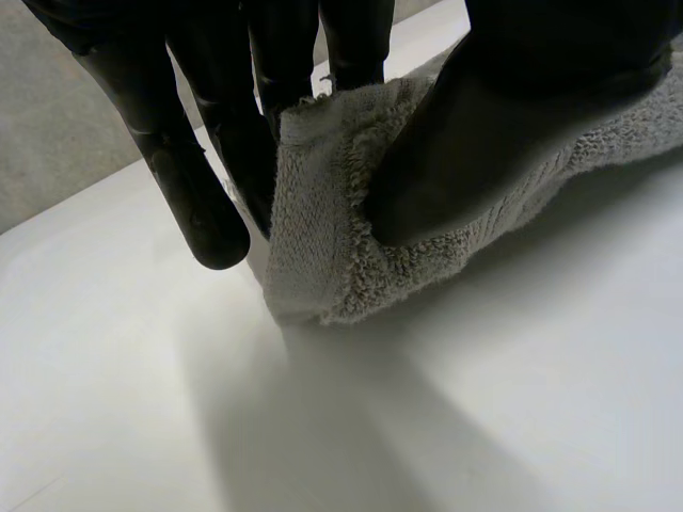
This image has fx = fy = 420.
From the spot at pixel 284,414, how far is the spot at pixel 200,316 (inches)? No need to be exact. 4 in
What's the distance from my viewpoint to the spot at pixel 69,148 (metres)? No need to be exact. 0.60 m
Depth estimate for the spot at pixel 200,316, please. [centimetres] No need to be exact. 27 cm
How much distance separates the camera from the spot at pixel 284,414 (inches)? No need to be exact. 8 in
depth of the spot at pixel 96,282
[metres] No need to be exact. 0.36 m
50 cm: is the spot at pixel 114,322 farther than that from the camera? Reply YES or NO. NO
